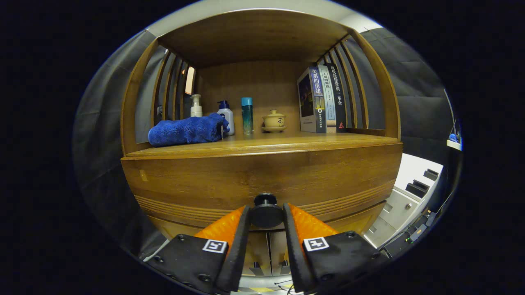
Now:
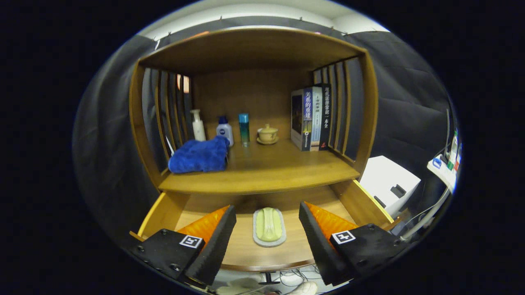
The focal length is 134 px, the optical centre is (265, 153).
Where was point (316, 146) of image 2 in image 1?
[333, 126]
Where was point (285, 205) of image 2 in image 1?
[304, 198]
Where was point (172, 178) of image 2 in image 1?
[149, 149]
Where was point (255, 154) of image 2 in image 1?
[259, 138]
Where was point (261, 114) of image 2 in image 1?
[266, 102]
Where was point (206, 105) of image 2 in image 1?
[209, 95]
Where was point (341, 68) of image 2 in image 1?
[341, 49]
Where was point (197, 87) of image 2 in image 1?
[202, 78]
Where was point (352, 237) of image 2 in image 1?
on the gripper
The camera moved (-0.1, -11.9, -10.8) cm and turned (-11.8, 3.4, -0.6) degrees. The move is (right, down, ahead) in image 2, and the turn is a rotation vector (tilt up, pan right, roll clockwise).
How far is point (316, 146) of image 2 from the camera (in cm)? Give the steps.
In image 1: (333, 126)
Lens distortion: too large to triangulate
Depth by eye ≈ 41.9 cm
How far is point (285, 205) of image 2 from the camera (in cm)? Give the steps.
In image 1: (304, 198)
Lens distortion: too large to triangulate
Depth by eye ≈ 33.3 cm
